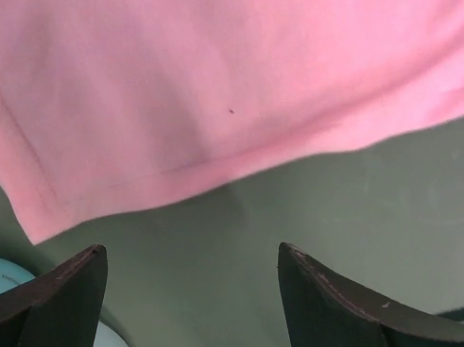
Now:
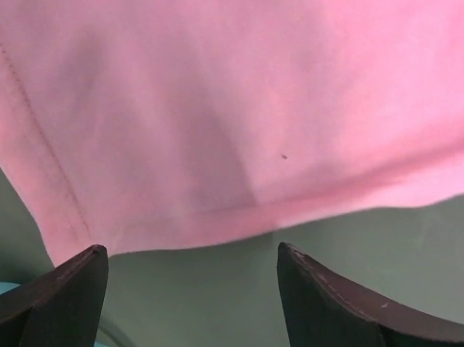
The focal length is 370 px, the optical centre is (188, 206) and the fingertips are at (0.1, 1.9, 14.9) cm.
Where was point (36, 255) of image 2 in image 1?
[8, 225]
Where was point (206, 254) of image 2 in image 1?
[170, 213]
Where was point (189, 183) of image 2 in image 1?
[147, 144]
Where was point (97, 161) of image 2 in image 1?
[59, 127]
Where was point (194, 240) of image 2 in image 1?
[158, 199]
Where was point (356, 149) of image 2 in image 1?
[296, 99]
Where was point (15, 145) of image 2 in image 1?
out of view
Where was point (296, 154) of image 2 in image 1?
[241, 108]
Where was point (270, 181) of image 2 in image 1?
[221, 136]
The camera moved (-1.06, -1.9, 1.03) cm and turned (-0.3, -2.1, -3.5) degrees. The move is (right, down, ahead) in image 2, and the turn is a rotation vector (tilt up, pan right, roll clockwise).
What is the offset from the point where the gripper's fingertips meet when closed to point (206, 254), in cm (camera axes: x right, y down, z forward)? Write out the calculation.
Match in image 1: (170, 213)
Lens distortion: small
Corrected for the turn = (170, 213) rotated by (0.3, 2.1, 3.5) degrees = (183, 210)
Parallax in y = 210 − 254 = -44 px
Pixels from centre = 210 − 206 = 4 px
Depth = (focal length × move down − pixels from centre × move ahead) ÷ parallax = (370 × (-1.9) − 4 × 1.03) ÷ (-44) = (-703 − 4.12) ÷ (-44) = -707.12 ÷ (-44) = 16.1 cm
Right of the camera = (x − centre x) × depth ÷ focal length = (206 − 188) × 16.1 ÷ 370 = 0.8 cm
Down from the camera = (y − centre y) × depth ÷ focal length = (254 − 206) × 16.1 ÷ 370 = 2.1 cm
Offset = (right, down, depth) − fingertips = (0.8, 2.1, 16.1) − (0.1, 1.9, 14.9) = (0.7, 0.2, 1.2) cm
Between the fingers? maybe
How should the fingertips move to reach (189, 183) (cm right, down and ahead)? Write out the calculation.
Match in image 1: (147, 144)
Lens distortion: small
Corrected for the turn = (147, 144) rotated by (0.3, 2.1, 3.5) degrees = (165, 140)
Parallax in y = 140 − 183 = -43 px
Pixels from centre = 140 − 206 = -66 px
Depth = (focal length × move down − pixels from centre × move ahead) ÷ parallax = (370 × (-1.9) − (-66) × 1.03) ÷ (-43) = (-703 − (-67.98)) ÷ (-43) = -635.02 ÷ (-43) = 14.8 cm
Right of the camera = (x − centre x) × depth ÷ focal length = (189 − 188) × 14.8 ÷ 370 = 0.0 cm
Down from the camera = (y − centre y) × depth ÷ focal length = (183 − 206) × 14.8 ÷ 370 = -0.9 cm
Offset = (right, down, depth) − fingertips = (0.0, -0.9, 14.8) − (0.1, 1.9, 14.9) = (-0.1, -2.8, -0.1) cm
Between the fingers? no
